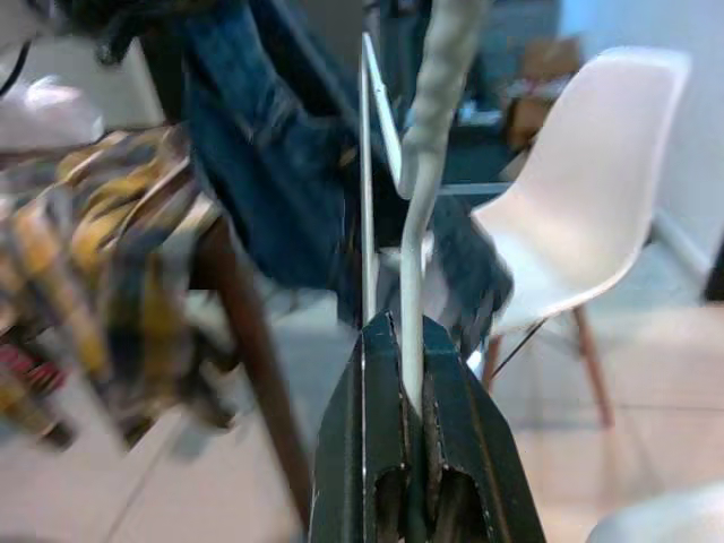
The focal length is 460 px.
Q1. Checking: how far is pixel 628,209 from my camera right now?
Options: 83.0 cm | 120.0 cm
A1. 83.0 cm

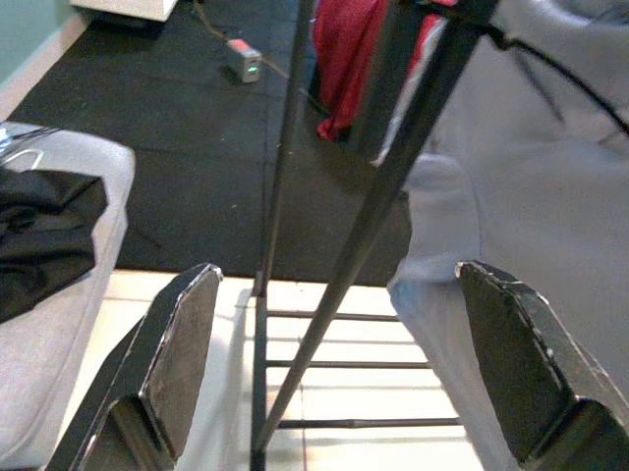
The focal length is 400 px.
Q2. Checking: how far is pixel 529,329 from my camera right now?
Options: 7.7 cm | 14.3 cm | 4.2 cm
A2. 7.7 cm

